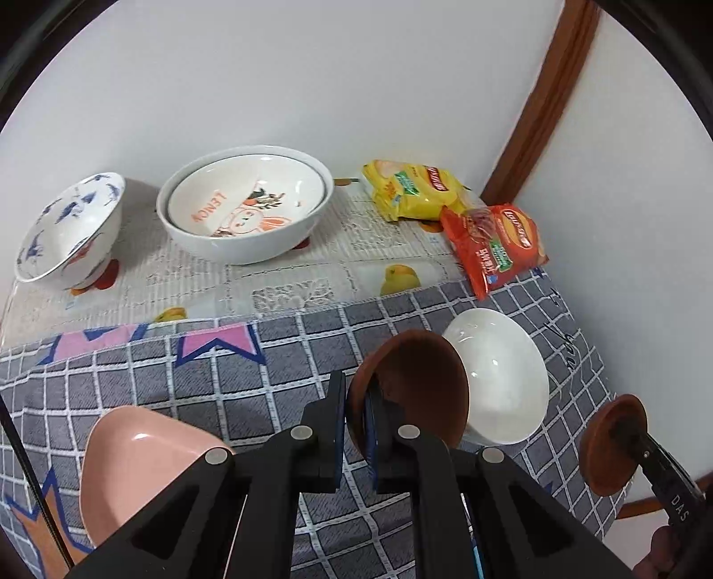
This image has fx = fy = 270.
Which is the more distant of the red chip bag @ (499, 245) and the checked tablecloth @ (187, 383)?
It's the red chip bag.

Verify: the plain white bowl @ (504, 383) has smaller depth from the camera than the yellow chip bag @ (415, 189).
Yes.

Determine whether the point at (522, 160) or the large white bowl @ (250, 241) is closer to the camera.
The large white bowl @ (250, 241) is closer to the camera.

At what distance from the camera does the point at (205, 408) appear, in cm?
It's roughly 18.6 cm from the lens.

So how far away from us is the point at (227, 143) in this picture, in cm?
29.4 cm, roughly.

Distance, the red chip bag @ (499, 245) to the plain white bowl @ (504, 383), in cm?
About 17.7 cm apart.

